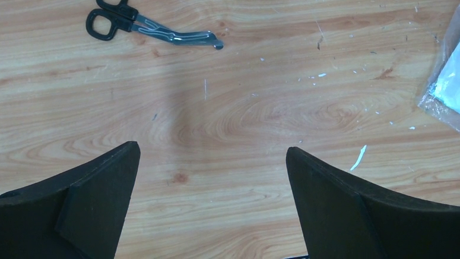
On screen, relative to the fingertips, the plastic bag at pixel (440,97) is higher.
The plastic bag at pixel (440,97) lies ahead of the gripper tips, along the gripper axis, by 127 millimetres.
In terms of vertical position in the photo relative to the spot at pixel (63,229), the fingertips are further up.
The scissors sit 271 millimetres from the camera.
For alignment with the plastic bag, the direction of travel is right.
